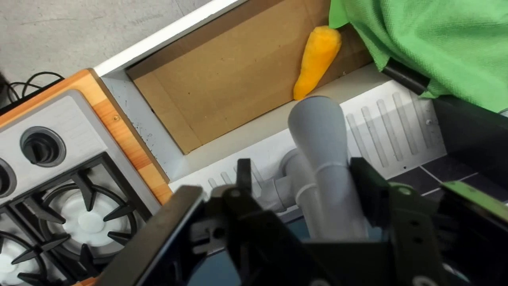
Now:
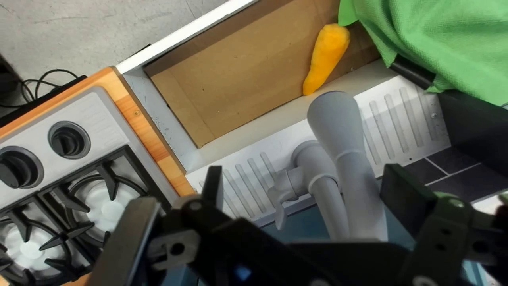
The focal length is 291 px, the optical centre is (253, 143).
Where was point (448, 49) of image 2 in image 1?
[443, 52]
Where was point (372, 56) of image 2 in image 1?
[364, 60]
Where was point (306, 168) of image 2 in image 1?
[294, 177]
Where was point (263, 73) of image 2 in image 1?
[251, 76]
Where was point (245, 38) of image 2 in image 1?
[233, 40]
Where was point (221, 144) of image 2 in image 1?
[208, 151]
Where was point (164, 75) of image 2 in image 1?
[148, 78]
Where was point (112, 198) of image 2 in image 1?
[88, 209]
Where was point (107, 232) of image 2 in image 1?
[84, 245]
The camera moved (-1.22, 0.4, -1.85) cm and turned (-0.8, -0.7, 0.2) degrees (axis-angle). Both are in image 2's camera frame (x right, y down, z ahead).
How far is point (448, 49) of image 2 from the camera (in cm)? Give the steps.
Match in image 1: (443, 52)
Lens distortion: small
Without the rotation = (443, 52) rotated by (0.8, 0.7, -0.2) degrees = (449, 46)
Parallax in y = 46 − 49 = -3 px, too small to triangulate
Depth by eye ≈ 32.4 cm
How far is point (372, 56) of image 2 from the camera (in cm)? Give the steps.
Match in image 1: (364, 60)
Lens distortion: small
Without the rotation = (364, 60) rotated by (0.8, 0.7, -0.2) degrees = (368, 55)
Parallax in x = 368 − 372 = -4 px, too small to triangulate
Depth by eye ≈ 42.8 cm
